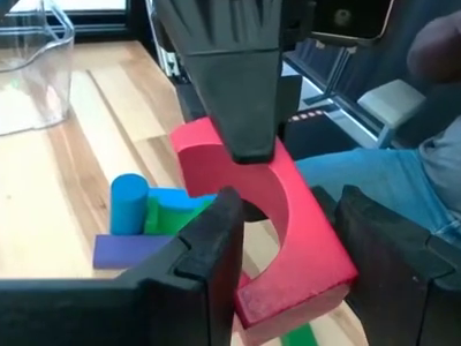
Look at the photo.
Q1. Report the depth value at the blue cylinder at (130, 188).
A1. 298 mm from the camera.

Q2. Report the depth value at the red arch block at (297, 290).
A2. 82 mm from the camera.

Q3. Report the depth value at the purple block at (123, 252).
A3. 304 mm from the camera.

Q4. Can the hand, opened 60 mm, get around the blue cylinder at (130, 188)? Yes or no?
A4. yes

Q5. Can you estimate how far the purple block at (123, 252) is from the blue cylinder at (130, 188)?
A5. Roughly 53 mm.

